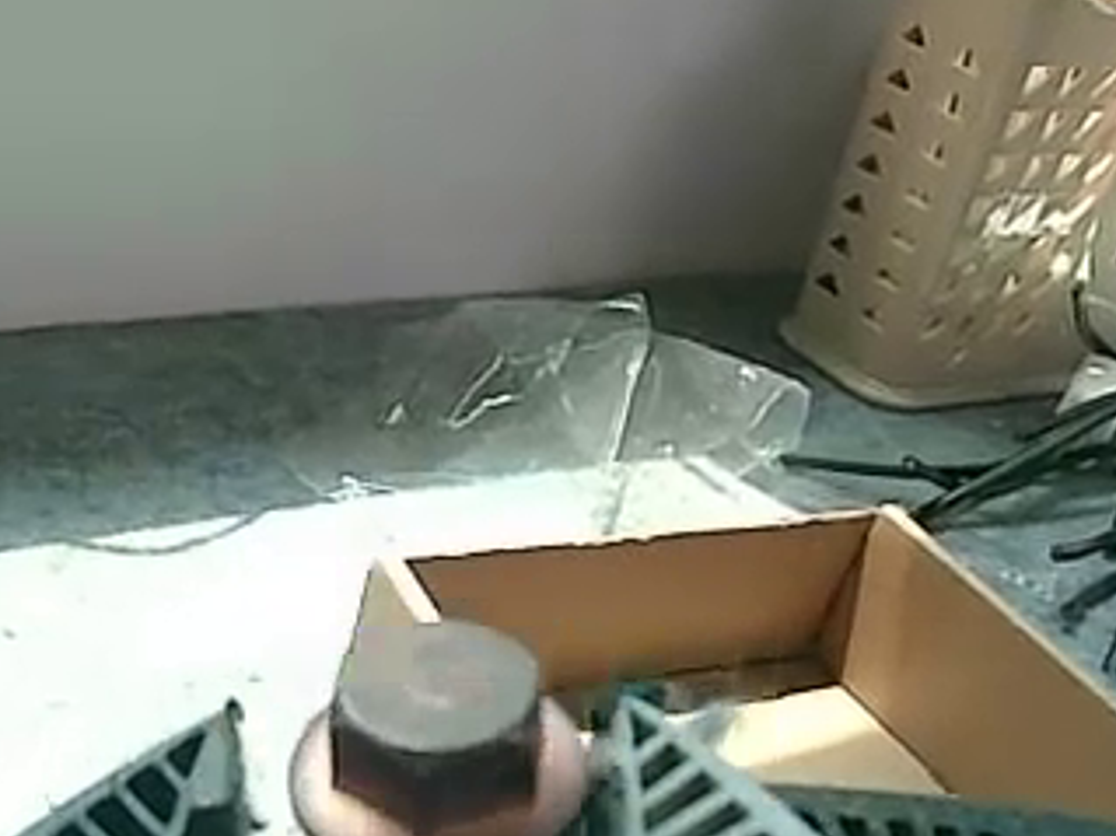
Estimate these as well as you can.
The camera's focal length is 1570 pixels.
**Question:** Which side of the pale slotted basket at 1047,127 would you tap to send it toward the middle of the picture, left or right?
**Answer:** right

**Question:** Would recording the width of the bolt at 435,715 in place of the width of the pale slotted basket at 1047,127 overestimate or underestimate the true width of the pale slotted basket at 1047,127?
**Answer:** underestimate

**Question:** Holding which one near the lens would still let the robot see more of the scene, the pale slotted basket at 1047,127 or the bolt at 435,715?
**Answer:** the bolt

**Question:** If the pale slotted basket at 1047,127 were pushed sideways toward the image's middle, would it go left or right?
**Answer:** left

